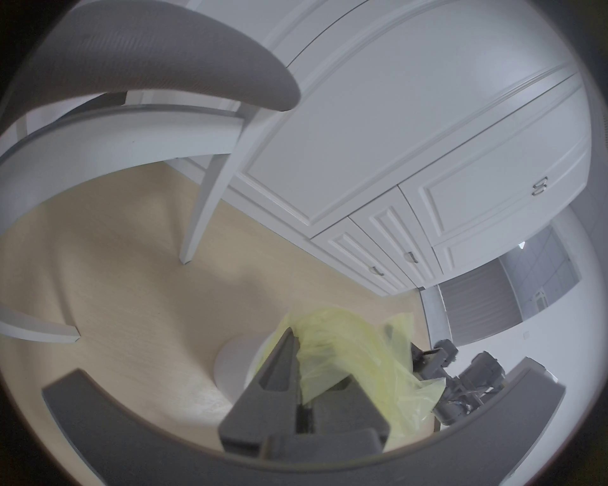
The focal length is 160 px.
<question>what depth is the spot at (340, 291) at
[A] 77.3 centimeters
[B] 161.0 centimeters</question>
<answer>A</answer>
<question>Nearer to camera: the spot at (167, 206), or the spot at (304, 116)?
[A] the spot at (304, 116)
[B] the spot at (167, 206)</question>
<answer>A</answer>
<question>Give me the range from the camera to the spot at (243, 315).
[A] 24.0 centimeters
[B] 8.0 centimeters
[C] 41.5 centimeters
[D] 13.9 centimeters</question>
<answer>C</answer>
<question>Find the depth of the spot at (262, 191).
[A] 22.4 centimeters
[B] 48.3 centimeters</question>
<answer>B</answer>
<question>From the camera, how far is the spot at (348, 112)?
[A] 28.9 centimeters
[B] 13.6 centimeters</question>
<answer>A</answer>
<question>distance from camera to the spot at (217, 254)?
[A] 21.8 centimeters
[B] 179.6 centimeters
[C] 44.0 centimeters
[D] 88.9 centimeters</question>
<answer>C</answer>
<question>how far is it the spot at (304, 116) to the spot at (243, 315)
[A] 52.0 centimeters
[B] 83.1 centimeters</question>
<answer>A</answer>
